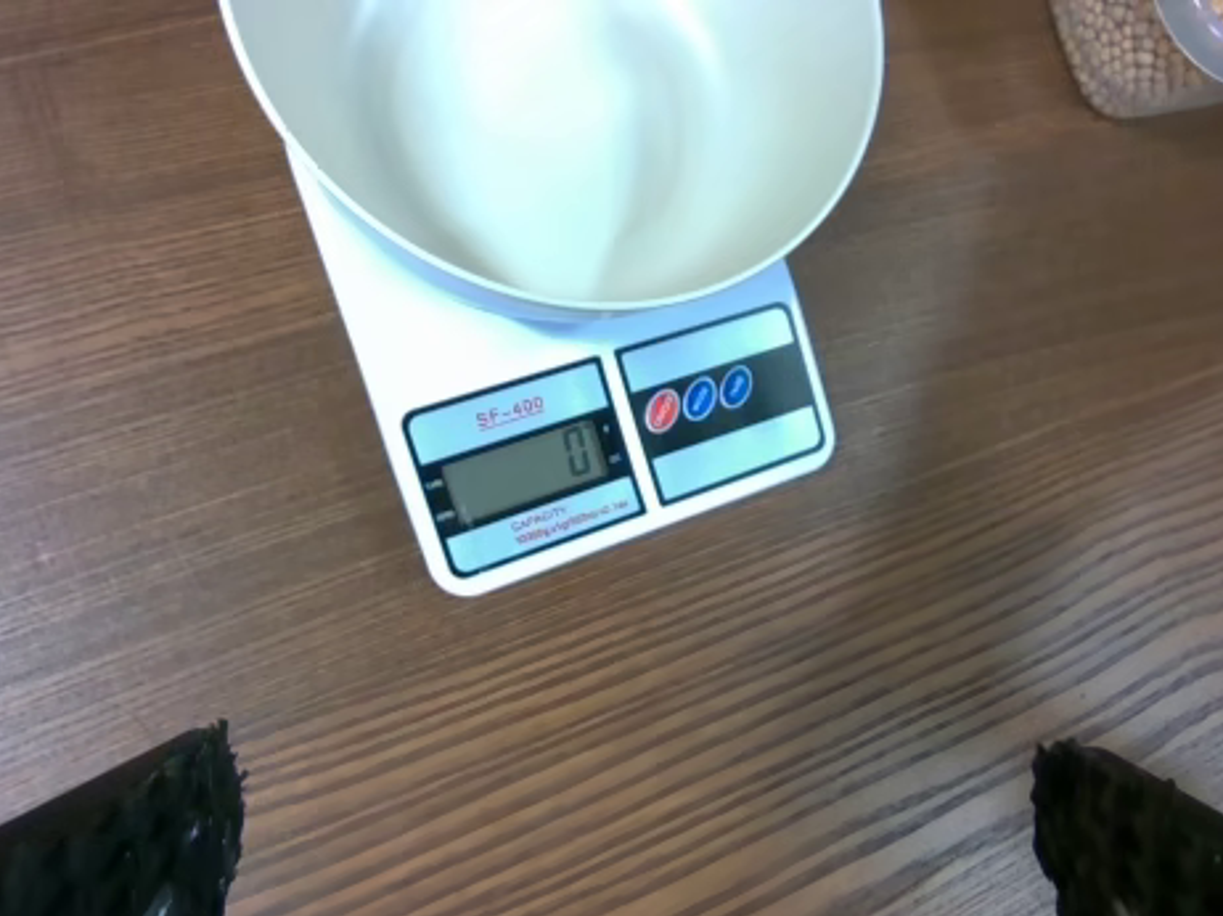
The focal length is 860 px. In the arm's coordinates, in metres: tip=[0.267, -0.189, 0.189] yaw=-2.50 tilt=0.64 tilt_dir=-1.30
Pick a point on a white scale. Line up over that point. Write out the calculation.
White scale: pixel (578, 432)
Going straight down, the gripper lands at: (496, 654)
Offset right in the image ≈ 0.023 m
Offset up in the image ≈ 0.074 m
Image right, in the arm's axes = (cos(yaw), sin(yaw)) = (cos(-2.50), sin(-2.50)) = (-0.801, -0.598)
Image up, in the arm's axes = (-sin(yaw), cos(yaw)) = (0.598, -0.801)
Move = offset right × image right + offset up × image up = 0.023 × (-0.801, -0.598) + 0.074 × (0.598, -0.801) = (0.026, -0.073) m
Target = tip + move = (0.267, -0.189) + (0.026, -0.073) = (0.293, -0.262) m
Distance to move = √(0.026² + (-0.073)²) = 0.077 m
Lined up before the move (within 0.02 m)? 0.077 ≥ 0.02, so no
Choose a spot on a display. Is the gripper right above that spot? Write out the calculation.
Display: pixel (536, 467)
Going straight down, the gripper lands at: (496, 654)
Offset right in the image ≈ 0.009 m
Offset up in the image ≈ 0.062 m
Image right, in the arm's axes = (cos(yaw), sin(yaw)) = (cos(-2.50), sin(-2.50)) = (-0.801, -0.598)
Image up, in the arm's axes = (-sin(yaw), cos(yaw)) = (0.598, -0.801)
Move = offset right × image right + offset up × image up = 0.009 × (-0.801, -0.598) + 0.062 × (0.598, -0.801) = (0.030, -0.055) m
Target = tip + move = (0.267, -0.189) + (0.030, -0.055) = (0.297, -0.244) m
Distance to move = √(0.030² + (-0.055)²) = 0.063 m
Lined up (within 0.02 m)? 0.063 ≥ 0.02, so no
